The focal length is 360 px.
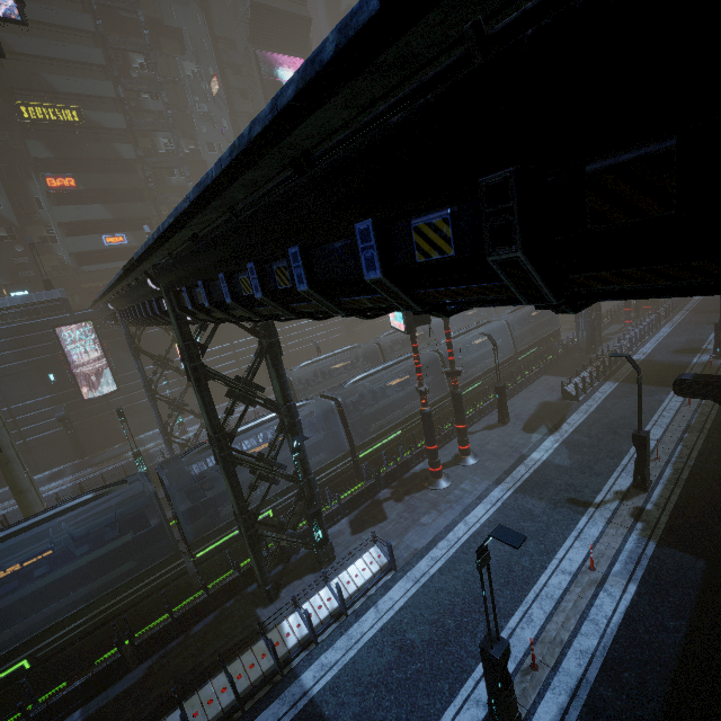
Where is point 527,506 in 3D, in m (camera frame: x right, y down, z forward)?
(6.95, 6.06, 14.98)

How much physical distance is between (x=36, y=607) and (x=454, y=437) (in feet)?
64.2

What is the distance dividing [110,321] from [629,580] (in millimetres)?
30070

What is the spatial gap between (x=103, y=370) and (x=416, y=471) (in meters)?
28.9

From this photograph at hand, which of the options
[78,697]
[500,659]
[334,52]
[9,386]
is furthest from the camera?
[9,386]

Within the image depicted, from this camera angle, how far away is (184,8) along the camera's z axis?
146 ft

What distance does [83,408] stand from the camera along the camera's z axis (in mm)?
30969

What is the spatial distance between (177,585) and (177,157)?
48955 millimetres

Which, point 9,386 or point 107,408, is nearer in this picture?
point 9,386

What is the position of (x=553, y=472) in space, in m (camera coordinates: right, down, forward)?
(8.96, 5.20, 16.72)

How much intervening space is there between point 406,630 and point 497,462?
31.9 ft

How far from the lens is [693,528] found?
1240cm

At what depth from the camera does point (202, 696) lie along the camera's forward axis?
973cm

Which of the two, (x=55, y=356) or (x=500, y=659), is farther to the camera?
(x=55, y=356)

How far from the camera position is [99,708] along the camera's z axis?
34.9 ft

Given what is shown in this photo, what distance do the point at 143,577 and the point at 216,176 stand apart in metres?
14.6

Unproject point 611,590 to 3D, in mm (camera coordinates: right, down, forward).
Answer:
(7589, 6975, 10914)

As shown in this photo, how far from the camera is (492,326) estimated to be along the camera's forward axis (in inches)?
1125

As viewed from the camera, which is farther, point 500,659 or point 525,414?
point 525,414

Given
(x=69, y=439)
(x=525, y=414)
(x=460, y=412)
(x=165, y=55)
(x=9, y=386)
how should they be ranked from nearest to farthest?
1. (x=460, y=412)
2. (x=525, y=414)
3. (x=9, y=386)
4. (x=69, y=439)
5. (x=165, y=55)

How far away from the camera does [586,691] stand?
28.6 feet

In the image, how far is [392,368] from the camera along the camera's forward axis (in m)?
32.8

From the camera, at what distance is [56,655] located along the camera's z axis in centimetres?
1146
